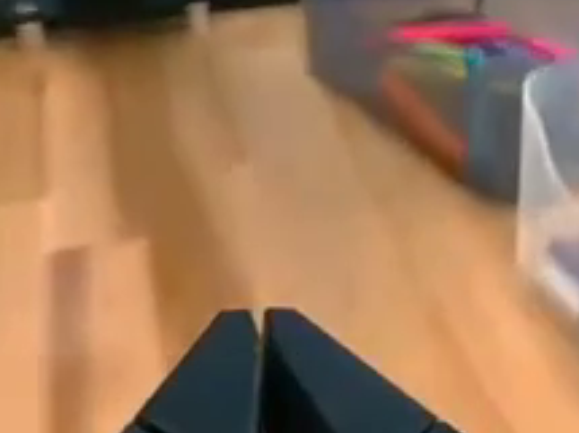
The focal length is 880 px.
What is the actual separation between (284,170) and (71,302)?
0.435ft

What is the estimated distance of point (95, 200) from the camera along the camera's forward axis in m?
0.416

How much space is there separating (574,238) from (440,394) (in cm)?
8.7

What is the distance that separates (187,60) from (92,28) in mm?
80

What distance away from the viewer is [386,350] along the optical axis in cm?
34.4

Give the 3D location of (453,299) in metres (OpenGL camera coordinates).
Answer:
(0.065, -0.034, -0.367)

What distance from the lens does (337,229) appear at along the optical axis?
1.321ft

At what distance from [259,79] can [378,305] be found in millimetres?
196

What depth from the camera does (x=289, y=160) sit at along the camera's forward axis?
0.446m

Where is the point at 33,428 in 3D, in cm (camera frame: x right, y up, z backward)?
(-9.3, -7.7, -30.9)

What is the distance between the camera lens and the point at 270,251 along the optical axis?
390mm

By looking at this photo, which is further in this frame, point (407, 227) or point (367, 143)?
point (367, 143)

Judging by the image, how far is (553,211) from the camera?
0.358m

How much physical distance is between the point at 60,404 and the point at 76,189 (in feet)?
0.451

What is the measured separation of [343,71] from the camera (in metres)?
0.487

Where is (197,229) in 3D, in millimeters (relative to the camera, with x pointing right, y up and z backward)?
(-43, -6, -401)

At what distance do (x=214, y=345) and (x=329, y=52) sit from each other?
41.7cm

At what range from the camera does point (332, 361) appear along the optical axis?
89 millimetres

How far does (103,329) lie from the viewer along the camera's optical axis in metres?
0.349
